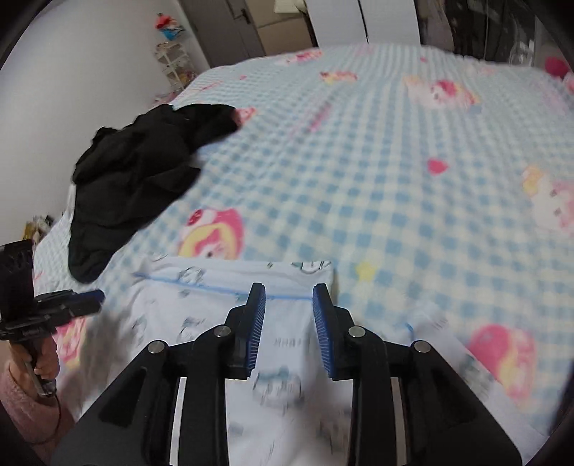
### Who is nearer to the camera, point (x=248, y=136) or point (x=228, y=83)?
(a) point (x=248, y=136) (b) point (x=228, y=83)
a

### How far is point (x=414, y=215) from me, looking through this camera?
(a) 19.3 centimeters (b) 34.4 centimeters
a

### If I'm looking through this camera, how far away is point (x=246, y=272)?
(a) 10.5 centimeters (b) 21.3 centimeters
b

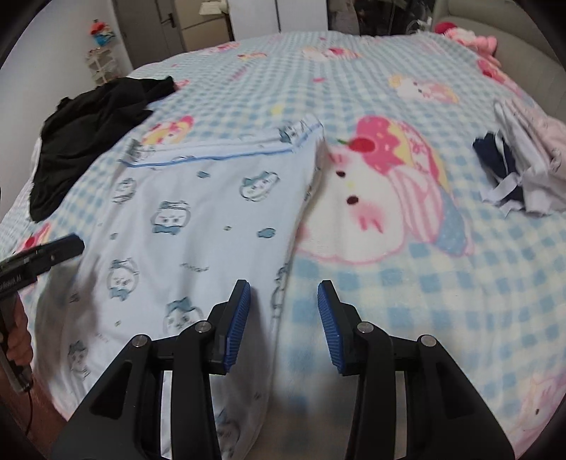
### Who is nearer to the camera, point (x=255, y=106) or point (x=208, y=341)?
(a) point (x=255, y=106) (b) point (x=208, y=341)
b

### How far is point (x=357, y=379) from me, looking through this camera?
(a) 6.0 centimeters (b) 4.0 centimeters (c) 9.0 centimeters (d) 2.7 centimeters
c

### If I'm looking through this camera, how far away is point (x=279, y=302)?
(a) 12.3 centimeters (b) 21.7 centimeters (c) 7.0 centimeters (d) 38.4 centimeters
a

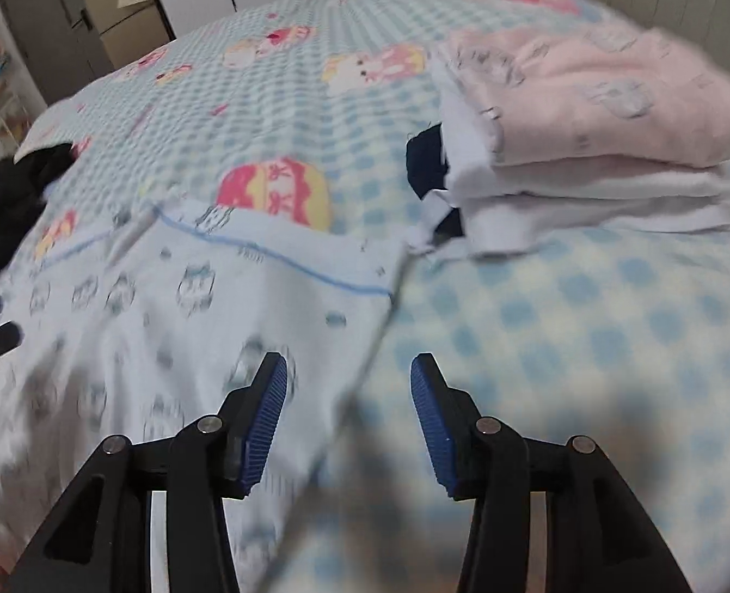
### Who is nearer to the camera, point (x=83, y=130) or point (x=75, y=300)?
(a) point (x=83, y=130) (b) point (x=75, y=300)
b

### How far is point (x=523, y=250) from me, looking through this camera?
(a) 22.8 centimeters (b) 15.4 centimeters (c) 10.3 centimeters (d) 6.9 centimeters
b

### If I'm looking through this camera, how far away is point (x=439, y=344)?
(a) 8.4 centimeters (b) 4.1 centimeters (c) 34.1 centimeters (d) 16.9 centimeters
d

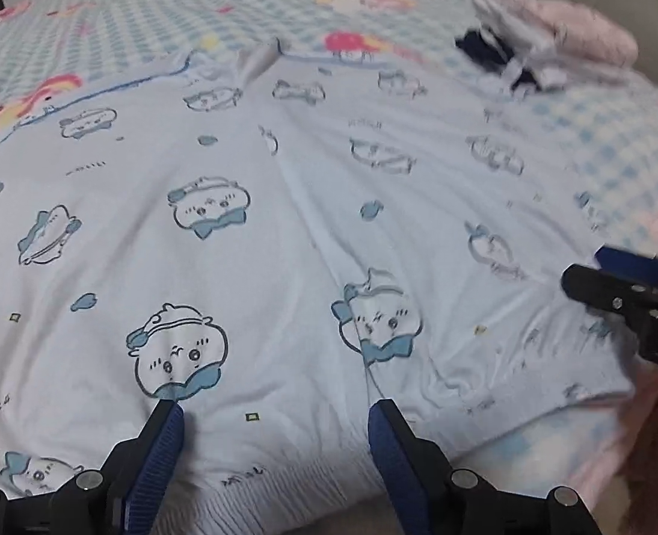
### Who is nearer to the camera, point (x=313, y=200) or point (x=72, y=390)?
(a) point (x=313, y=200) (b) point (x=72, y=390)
b

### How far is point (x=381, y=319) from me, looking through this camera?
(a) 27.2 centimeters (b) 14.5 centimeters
b

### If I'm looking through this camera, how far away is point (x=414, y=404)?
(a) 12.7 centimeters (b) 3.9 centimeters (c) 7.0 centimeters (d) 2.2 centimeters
a

